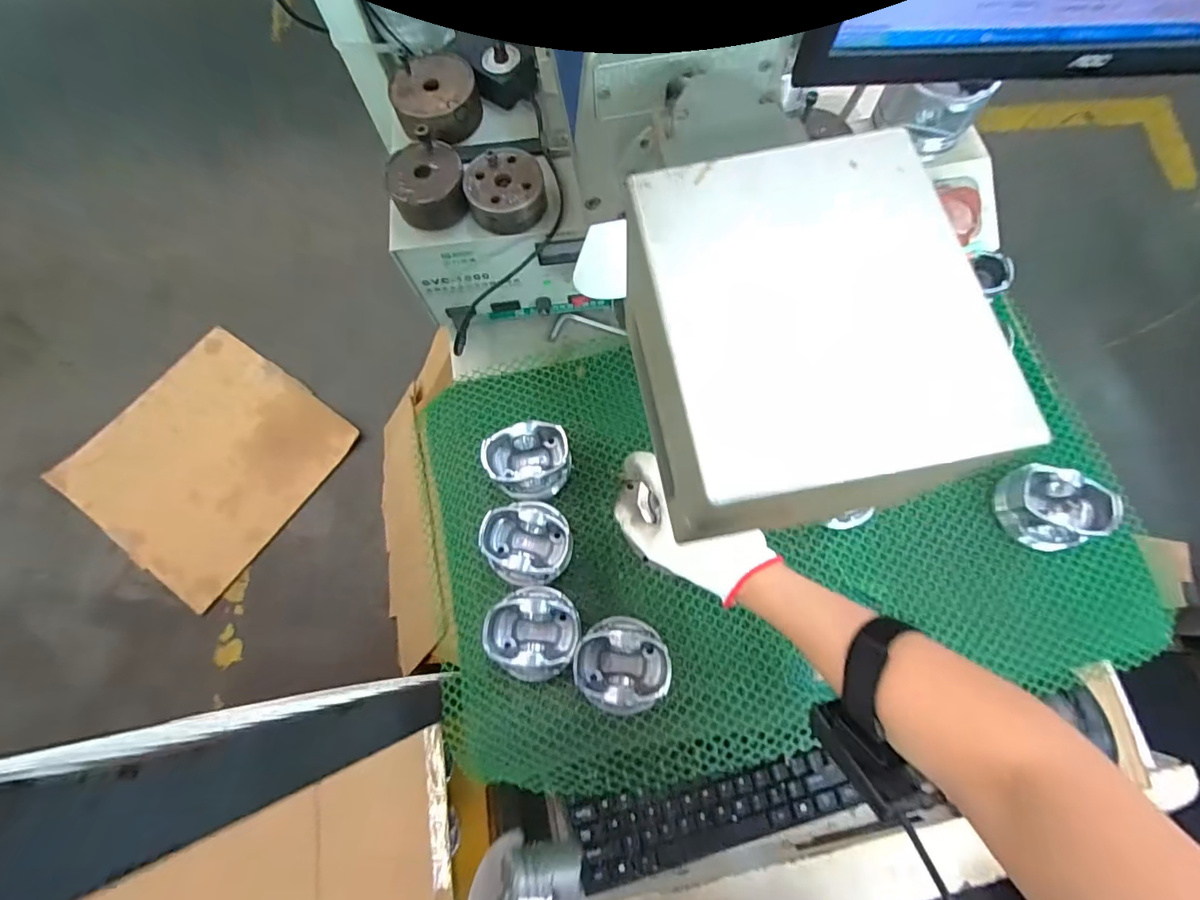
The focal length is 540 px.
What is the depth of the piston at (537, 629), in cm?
49.0
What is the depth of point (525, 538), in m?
0.495
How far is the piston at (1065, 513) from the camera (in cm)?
52.3
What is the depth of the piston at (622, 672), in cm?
47.8
